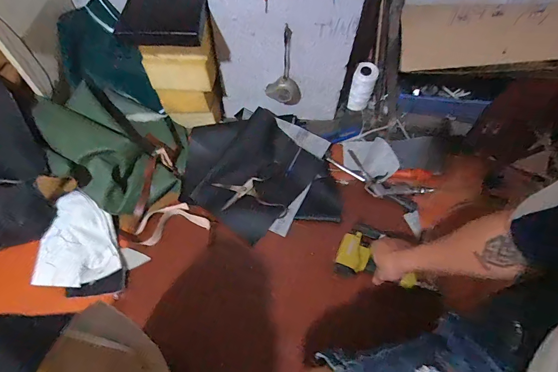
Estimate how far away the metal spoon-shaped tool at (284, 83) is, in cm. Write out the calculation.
Edges: (290, 28), (268, 97)
Real size across the line of sight ~ 17.9 cm
Size in the image = sqrt((290 - 268)**2 + (97 - 28)**2) = 72 px
Focal length ~ 330 px
Depth = focal length * real size / size in the image = 330 * 17.9 / 72 = 82.0 cm
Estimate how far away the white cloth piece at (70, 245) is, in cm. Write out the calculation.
Edges: (76, 191), (76, 288)
Real size across the line of sight ~ 22.3 cm
Size in the image = 288 - 191 = 97 px
Depth = focal length * real size / size in the image = 330 * 22.3 / 97 = 75.9 cm
